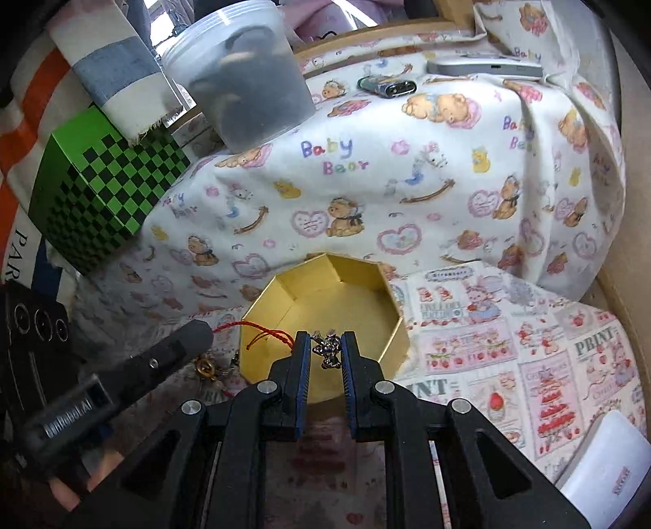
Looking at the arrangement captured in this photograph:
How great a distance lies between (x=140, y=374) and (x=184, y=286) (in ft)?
0.598

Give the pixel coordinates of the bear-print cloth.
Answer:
(407,195)

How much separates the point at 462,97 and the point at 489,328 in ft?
0.515

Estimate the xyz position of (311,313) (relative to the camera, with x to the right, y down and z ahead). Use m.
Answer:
(-0.013, 0.035, 0.220)

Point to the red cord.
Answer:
[273, 333]

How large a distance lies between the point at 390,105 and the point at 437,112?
0.089 ft

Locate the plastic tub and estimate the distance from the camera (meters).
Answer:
(248, 94), 0.124 meters

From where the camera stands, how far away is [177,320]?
0.295 metres

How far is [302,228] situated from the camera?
7.35 inches

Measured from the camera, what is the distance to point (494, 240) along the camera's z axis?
0.175m

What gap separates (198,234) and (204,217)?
0.070 feet

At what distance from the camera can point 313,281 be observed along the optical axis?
225 millimetres

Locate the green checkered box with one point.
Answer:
(106, 191)

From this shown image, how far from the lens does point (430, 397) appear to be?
13.5cm

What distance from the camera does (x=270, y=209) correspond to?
0.175 meters

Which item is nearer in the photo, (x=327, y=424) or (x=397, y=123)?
(x=397, y=123)

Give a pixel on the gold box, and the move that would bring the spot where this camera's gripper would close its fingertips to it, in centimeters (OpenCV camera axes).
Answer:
(325, 301), offset (-0.1, -1.2, 9.3)

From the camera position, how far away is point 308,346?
0.106m

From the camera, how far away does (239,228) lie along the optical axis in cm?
18.9

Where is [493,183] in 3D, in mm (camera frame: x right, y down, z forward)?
(116, -63, 136)

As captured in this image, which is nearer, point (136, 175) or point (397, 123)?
point (397, 123)

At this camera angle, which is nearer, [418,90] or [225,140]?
[418,90]
